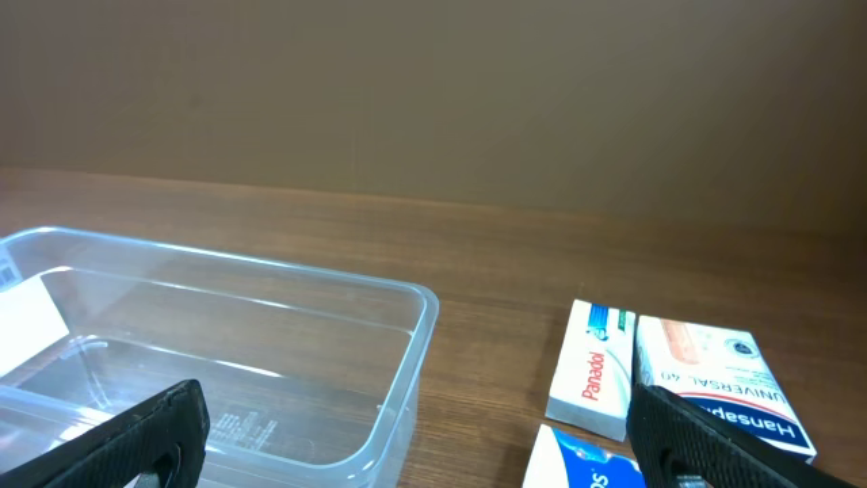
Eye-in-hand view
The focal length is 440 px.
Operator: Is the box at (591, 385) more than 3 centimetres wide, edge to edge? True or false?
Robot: True
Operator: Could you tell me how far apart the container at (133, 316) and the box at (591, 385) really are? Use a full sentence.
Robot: The box at (591, 385) lies at a distance from the container at (133, 316) of about 34.3 centimetres.
